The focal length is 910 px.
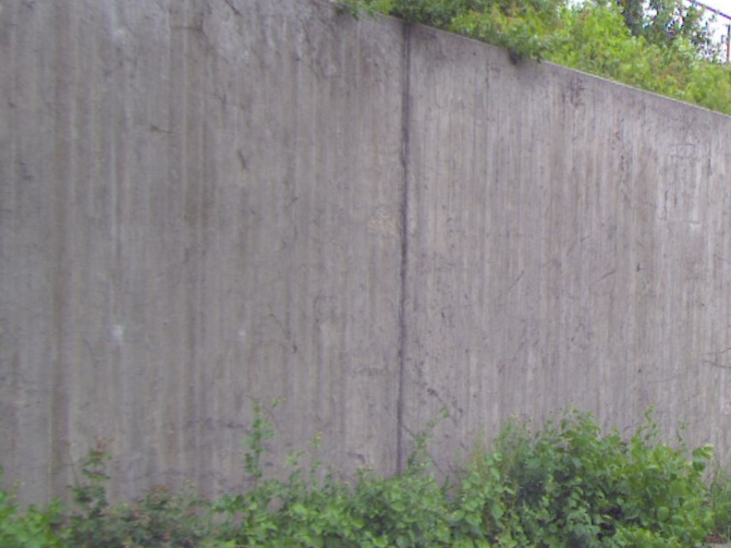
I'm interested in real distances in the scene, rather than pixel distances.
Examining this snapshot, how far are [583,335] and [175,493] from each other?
3434 mm

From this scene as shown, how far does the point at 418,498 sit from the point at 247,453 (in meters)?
1.12

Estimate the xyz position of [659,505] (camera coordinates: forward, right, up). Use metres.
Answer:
(5.97, 2.02, -1.53)

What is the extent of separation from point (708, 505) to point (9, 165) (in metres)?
4.91

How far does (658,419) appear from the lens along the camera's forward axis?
7.69 metres

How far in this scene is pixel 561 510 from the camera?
5804 millimetres

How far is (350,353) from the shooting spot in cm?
648

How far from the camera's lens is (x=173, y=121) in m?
6.04

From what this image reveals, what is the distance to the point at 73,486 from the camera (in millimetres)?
4886

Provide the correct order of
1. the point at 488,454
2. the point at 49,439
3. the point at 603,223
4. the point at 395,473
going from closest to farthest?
the point at 488,454 → the point at 49,439 → the point at 395,473 → the point at 603,223

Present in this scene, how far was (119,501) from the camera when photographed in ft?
19.3

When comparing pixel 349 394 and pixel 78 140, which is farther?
pixel 349 394

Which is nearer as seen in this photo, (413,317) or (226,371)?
(226,371)

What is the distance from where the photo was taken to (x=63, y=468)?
18.8ft

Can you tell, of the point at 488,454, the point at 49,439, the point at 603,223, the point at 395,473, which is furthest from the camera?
the point at 603,223

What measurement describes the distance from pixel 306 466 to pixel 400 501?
0.78 meters

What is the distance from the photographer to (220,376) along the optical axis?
614cm

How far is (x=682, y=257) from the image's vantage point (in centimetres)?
784

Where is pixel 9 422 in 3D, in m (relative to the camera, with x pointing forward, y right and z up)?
(5.71, -2.03, -0.85)

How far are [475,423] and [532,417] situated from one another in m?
1.09

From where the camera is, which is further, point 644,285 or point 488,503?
point 644,285

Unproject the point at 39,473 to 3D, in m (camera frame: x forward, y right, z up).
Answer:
(5.78, -1.91, -1.15)

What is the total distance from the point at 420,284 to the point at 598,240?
1.72m
